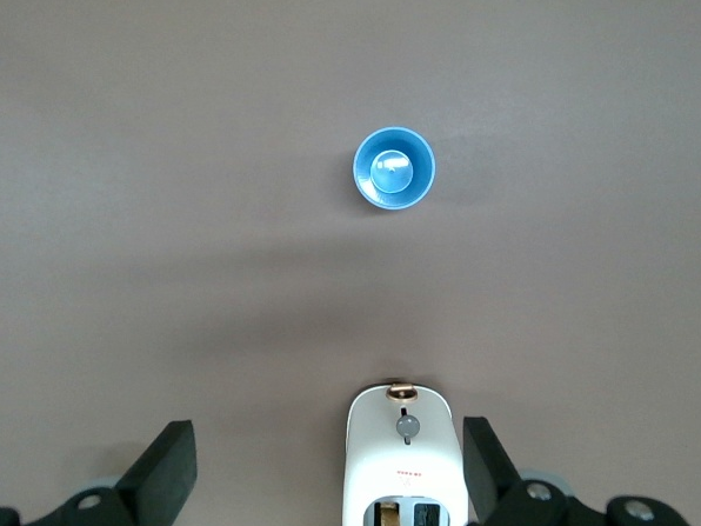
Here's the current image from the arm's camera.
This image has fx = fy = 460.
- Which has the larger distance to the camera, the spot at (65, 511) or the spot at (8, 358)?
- the spot at (8, 358)
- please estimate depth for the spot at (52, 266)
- 61.5 cm
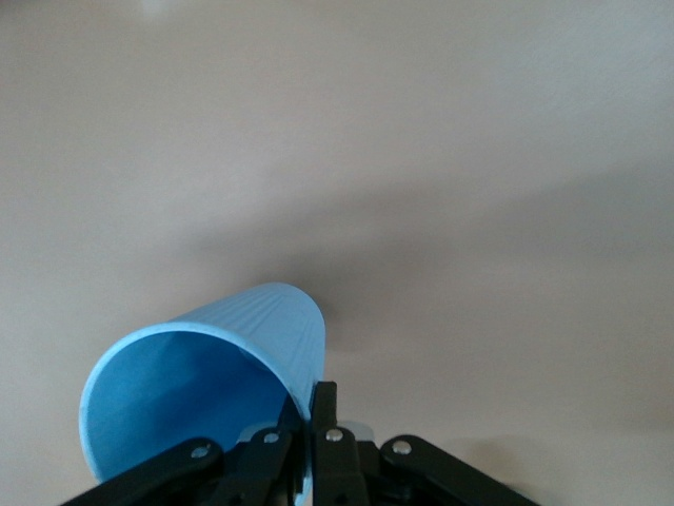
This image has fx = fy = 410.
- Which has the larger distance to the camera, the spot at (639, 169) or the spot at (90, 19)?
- the spot at (90, 19)
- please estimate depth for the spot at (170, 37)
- 39.7 cm
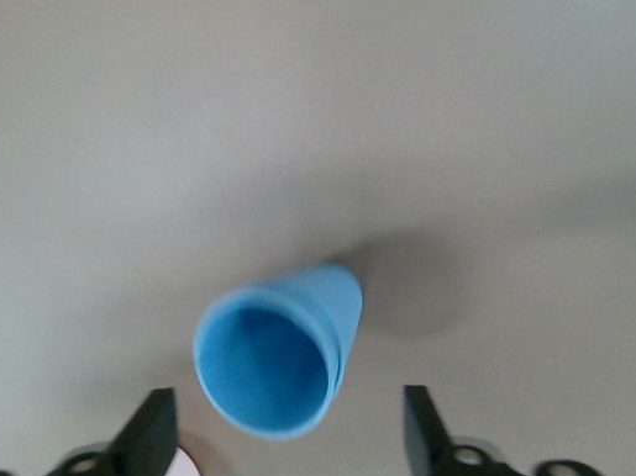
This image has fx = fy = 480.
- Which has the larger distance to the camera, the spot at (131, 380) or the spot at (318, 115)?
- the spot at (131, 380)
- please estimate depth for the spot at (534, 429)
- 35.3 cm
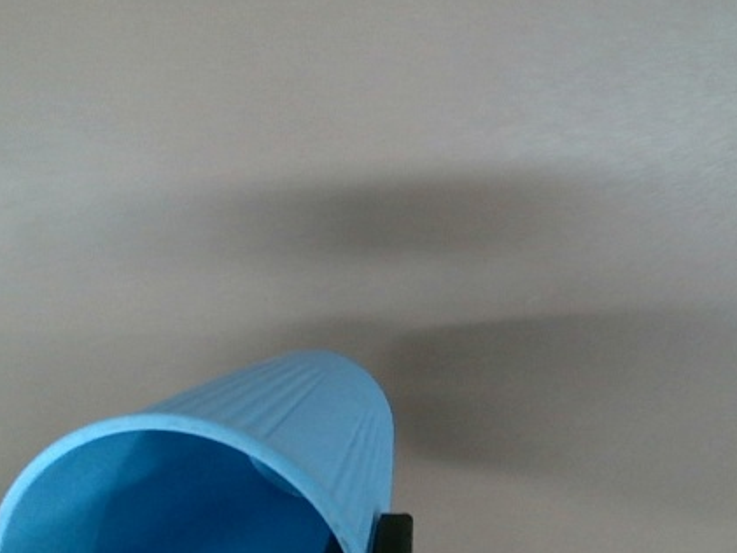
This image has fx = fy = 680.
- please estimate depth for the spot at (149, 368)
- 31.1 cm
